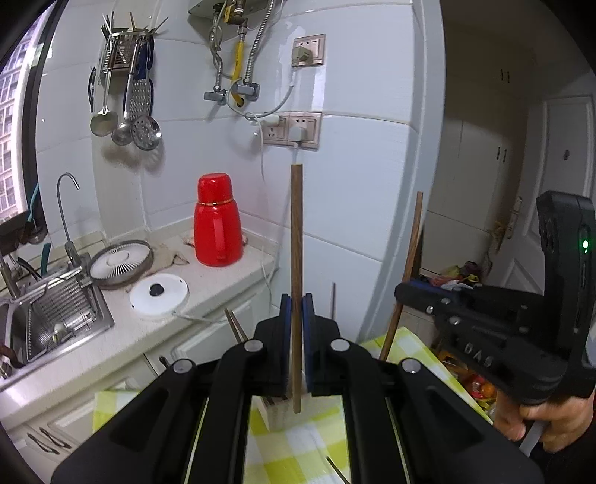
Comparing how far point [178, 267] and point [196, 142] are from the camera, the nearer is point [178, 267].
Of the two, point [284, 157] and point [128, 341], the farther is point [284, 157].
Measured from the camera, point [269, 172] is 23.3 inches away.
